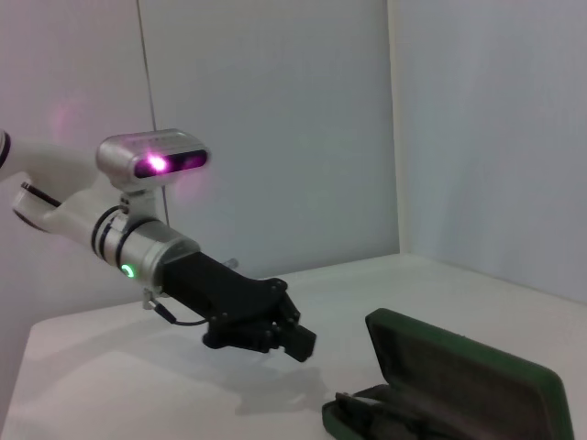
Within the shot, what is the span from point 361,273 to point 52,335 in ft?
1.404

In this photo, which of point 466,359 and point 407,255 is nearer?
point 466,359

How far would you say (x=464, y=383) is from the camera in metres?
0.359

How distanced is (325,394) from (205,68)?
1.565 feet

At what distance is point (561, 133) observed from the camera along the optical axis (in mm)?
618

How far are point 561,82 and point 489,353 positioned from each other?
39.2cm

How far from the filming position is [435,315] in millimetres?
642

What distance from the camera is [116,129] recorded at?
724 mm

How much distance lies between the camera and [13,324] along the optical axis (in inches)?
28.35

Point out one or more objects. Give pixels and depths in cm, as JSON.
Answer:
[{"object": "case", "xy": [459, 371], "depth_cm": 35.8}]

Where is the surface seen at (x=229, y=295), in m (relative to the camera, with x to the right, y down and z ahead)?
(-0.054, 0.058, 0.432)

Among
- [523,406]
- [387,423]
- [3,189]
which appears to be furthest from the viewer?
[3,189]

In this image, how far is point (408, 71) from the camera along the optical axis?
0.846 m

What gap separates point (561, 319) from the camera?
1.973 ft

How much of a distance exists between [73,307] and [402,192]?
0.527m

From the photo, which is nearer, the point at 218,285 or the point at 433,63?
the point at 218,285

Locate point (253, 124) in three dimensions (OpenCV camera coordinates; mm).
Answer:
(-67, -141, 803)

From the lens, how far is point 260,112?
804 millimetres
